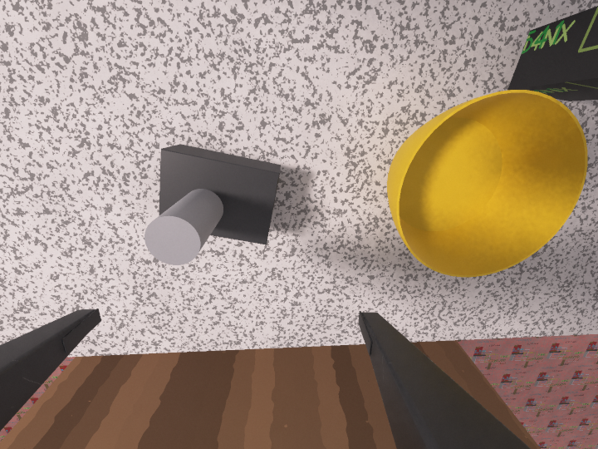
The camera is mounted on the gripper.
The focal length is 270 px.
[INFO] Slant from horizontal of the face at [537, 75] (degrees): 90
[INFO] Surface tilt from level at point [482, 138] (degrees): 0
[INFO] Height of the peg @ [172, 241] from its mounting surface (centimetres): 5
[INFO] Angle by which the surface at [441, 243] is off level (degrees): 73
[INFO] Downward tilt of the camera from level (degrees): 69
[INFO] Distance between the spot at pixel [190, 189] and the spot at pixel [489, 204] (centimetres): 22
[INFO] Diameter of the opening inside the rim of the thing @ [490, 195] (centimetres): 11
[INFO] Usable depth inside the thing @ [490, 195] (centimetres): 5
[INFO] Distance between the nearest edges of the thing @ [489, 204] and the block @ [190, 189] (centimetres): 7
